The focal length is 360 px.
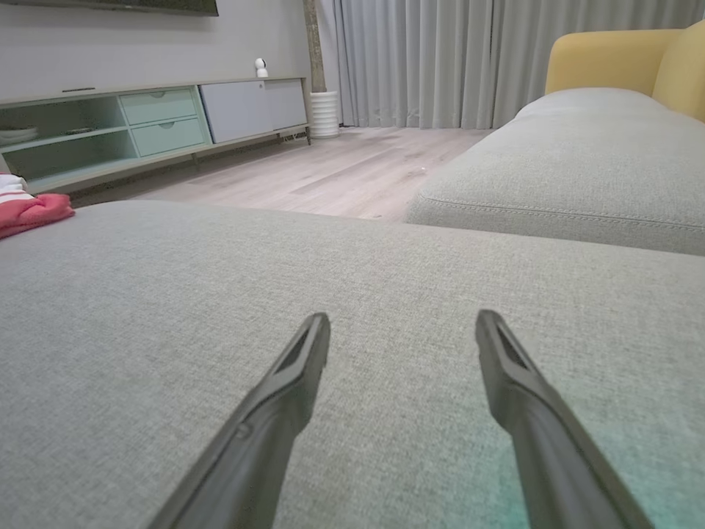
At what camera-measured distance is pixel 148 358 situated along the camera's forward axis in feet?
0.507

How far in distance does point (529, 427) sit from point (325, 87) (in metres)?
3.847

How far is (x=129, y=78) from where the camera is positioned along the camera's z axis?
229.6 cm

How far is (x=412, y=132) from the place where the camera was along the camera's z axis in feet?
11.333

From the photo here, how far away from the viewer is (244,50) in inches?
115.26

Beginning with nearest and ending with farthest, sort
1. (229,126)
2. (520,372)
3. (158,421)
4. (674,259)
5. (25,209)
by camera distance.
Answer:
(520,372)
(158,421)
(674,259)
(25,209)
(229,126)

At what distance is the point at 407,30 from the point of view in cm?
341.9

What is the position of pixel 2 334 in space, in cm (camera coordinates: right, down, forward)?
(-17.3, 3.5, 19.0)

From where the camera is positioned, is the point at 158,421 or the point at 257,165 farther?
the point at 257,165

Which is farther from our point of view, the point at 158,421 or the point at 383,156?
the point at 383,156

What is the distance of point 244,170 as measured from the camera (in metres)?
2.409

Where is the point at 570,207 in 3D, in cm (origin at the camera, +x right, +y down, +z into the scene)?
(25.7, -6.8, 40.3)

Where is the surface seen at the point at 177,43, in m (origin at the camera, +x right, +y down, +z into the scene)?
(-1.095, -1.388, 2.490)

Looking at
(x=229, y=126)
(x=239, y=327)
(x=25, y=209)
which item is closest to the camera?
(x=239, y=327)

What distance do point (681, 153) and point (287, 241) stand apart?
0.593 metres

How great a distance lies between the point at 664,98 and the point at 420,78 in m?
2.394

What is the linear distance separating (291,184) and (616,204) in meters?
1.778

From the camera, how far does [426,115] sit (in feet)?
11.926

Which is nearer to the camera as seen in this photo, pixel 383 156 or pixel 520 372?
pixel 520 372

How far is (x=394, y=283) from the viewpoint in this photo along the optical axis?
18.8 cm

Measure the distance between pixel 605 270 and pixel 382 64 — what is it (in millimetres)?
4010

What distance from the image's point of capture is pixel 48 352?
16.9 cm

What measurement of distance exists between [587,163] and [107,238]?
21.47 inches
